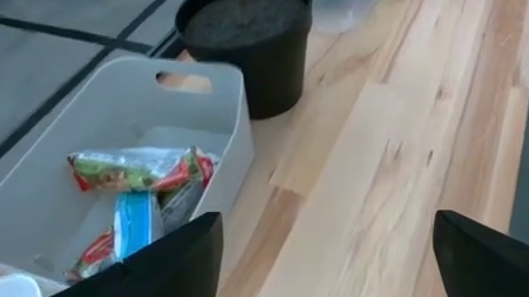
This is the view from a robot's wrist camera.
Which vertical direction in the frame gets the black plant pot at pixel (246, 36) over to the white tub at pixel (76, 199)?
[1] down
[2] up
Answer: 1
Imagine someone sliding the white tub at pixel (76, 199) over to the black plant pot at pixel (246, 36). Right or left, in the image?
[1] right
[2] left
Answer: 1
